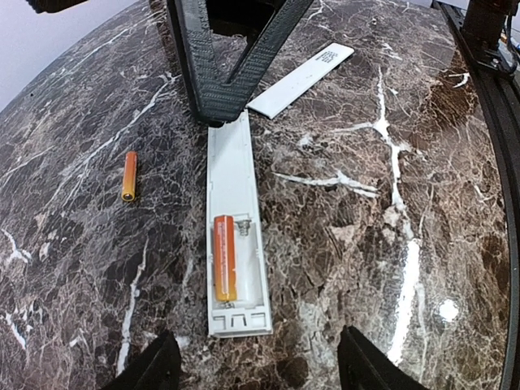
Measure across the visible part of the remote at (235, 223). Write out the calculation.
Actual span: about 2.9 cm
Endpoints: (206, 226), (260, 222)
Apparent span = sqrt((260 - 206)^2 + (226 - 222)^2) = 54 px
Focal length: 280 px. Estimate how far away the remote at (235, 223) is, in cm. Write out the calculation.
Distance = focal length * actual span / apparent span = 280 * 2.9 / 54 = 15.0 cm
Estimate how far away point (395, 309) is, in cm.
13.1
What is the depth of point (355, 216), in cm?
16.6
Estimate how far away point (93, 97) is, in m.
0.29
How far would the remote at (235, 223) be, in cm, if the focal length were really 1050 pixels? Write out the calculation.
Distance = focal length * actual span / apparent span = 1050 * 2.9 / 54 = 56.4 cm
